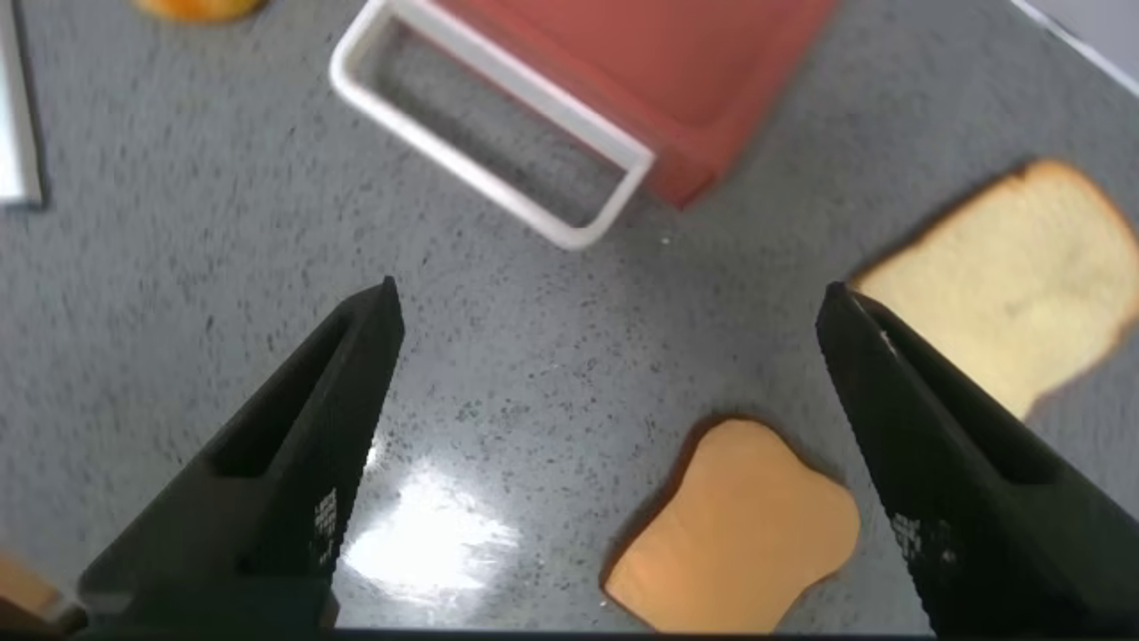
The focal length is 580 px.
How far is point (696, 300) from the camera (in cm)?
31.0
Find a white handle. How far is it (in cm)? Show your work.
Position in the image: (456, 161)
Edges: (450, 170), (522, 64)
Span in the image = √((522 - 450)² + (170 - 64)²) = 128 px
Real span ≈ 5.6 cm
Depth = focal length · real span / span in the image = 580 · 5.6 / 128 = 25.4 cm
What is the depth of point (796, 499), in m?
0.287
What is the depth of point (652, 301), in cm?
30.9
